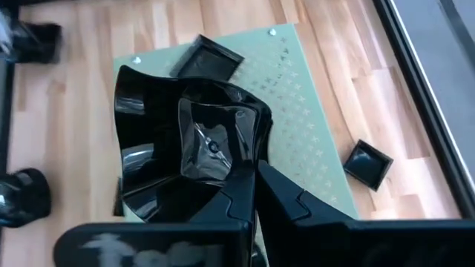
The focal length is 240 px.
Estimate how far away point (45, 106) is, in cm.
44.1
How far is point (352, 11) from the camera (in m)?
0.49
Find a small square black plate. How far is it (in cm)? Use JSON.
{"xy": [367, 165], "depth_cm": 39.5}
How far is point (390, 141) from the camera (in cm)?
41.2
